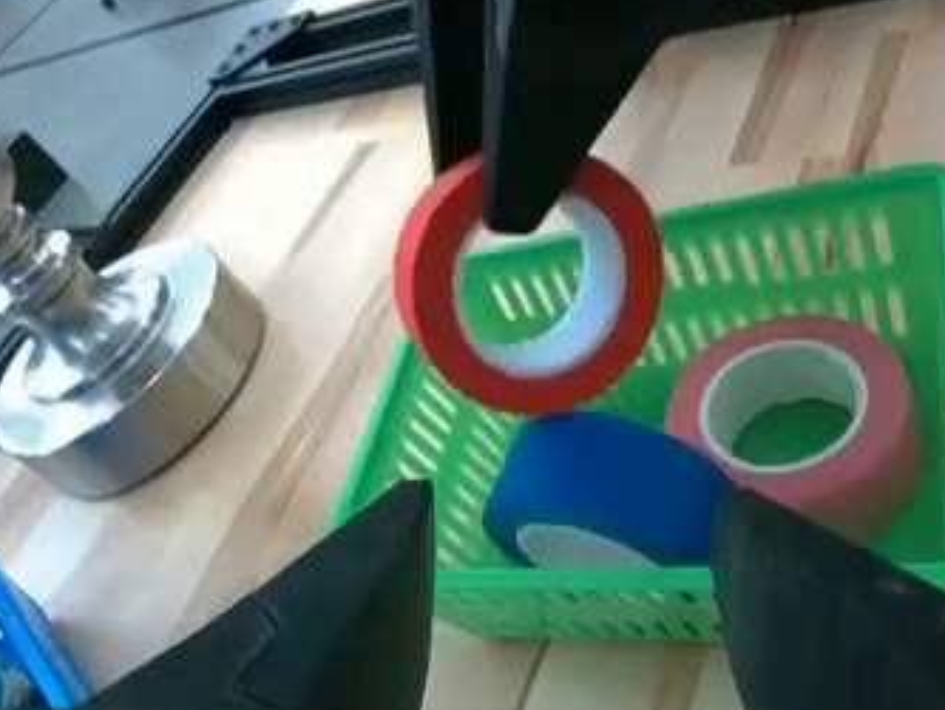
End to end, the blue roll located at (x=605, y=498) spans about 5.4 cm.
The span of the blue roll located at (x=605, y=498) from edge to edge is 3.4 cm.
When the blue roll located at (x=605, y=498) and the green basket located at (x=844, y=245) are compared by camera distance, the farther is the green basket.
